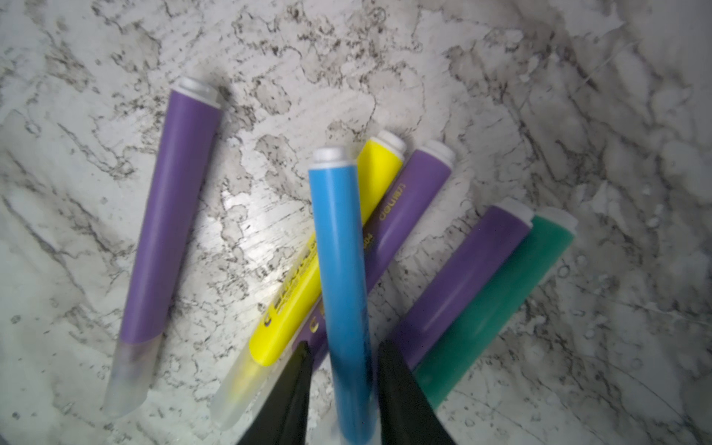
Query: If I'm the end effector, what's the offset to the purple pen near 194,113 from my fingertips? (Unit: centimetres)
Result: left 5.3, up 7.9, forward 2.7
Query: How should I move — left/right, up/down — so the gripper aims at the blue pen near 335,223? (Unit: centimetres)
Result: left 0.4, up 5.4
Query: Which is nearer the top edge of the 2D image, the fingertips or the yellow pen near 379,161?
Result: The yellow pen near 379,161
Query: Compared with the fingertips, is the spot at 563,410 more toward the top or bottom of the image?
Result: Bottom
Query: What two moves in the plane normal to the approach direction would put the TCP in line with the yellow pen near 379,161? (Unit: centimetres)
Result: right 1.0, up 6.5
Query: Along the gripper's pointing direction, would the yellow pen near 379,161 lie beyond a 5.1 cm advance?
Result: No
